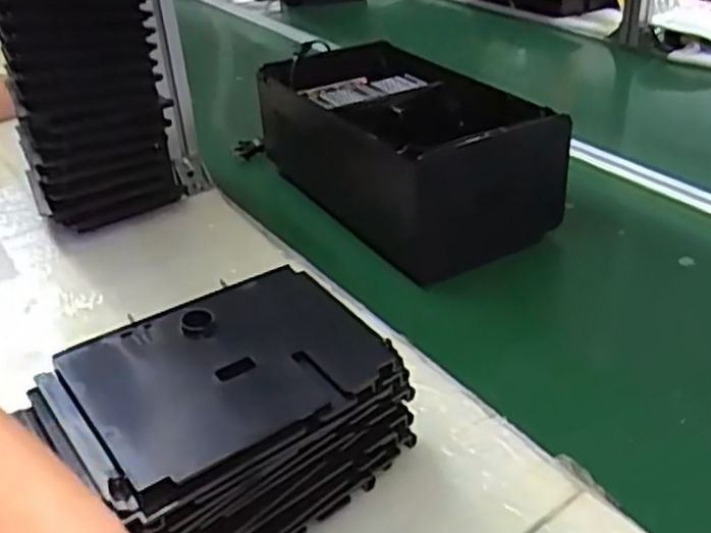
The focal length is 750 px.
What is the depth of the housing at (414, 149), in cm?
86.7
